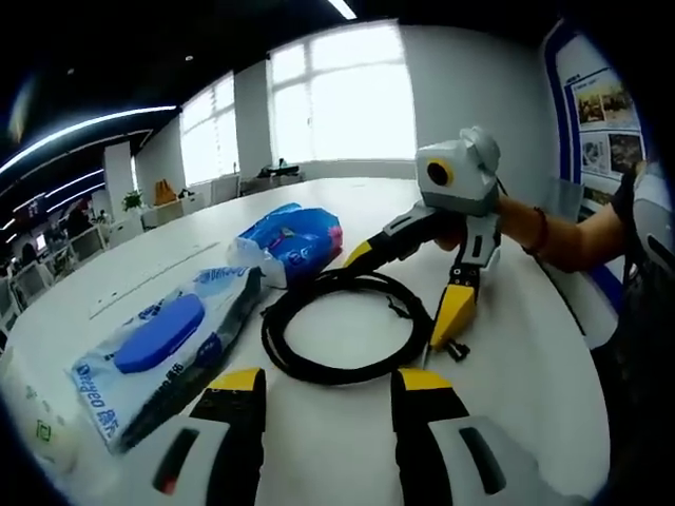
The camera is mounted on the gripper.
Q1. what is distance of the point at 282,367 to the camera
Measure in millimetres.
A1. Roughly 136 millimetres from the viewpoint.

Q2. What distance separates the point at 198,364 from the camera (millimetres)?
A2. I'd estimate 120 millimetres.

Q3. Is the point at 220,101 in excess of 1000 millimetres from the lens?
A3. Yes

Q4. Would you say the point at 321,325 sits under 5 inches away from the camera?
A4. No

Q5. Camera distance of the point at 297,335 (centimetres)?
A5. It's 16.7 centimetres away.

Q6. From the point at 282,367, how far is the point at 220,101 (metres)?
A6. Straight line: 4.023 metres.

